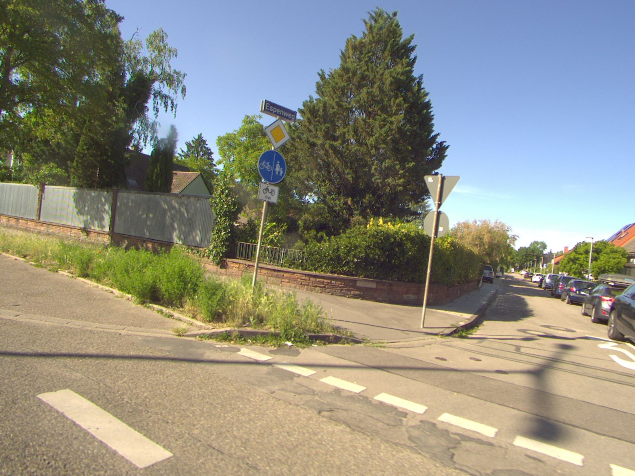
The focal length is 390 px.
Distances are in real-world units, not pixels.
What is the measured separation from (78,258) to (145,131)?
73.8 feet

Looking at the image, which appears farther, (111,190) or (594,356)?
(111,190)

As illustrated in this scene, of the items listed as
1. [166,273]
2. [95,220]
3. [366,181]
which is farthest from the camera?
[366,181]

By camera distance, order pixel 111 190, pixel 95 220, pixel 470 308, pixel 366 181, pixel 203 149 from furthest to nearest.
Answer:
pixel 203 149 → pixel 366 181 → pixel 111 190 → pixel 95 220 → pixel 470 308

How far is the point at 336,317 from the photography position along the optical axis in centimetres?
797

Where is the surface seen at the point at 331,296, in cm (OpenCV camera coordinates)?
(38, 149, 1030)

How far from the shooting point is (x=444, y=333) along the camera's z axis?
8.44 metres

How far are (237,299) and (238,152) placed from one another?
101ft

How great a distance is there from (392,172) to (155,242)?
1477cm

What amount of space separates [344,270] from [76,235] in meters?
12.6

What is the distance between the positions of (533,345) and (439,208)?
3.57 metres

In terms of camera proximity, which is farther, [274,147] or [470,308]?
[470,308]

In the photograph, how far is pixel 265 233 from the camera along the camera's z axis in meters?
11.3

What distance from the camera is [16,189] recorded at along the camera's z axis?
2050 cm

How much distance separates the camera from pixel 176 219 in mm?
13265

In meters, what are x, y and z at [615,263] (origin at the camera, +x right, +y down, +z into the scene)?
(28.03, 2.28, 35.32)

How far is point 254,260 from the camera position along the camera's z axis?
11.6 meters

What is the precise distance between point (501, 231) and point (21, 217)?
38.2 m

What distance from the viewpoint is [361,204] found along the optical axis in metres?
26.1

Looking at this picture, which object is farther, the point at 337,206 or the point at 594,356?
the point at 337,206

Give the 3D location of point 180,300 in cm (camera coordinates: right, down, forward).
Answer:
(-241, 106, 702)

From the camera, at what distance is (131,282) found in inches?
272

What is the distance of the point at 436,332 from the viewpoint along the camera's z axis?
8422mm
